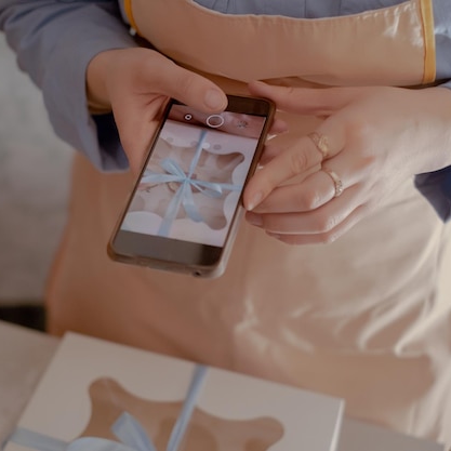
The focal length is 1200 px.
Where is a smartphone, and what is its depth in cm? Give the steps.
Location: (191, 188)
Edge pixels: (148, 266), (243, 97)
Size in the image = sqrt((243 - 148)^2 + (266 - 97)^2) = 194 px
True size: about 13.0 cm
Distance from the camera = focal length * true size / size in the image = 1200 * 13.0 / 194 = 80.4 cm
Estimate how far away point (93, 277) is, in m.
1.012
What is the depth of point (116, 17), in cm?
95.4
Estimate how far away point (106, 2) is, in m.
0.960
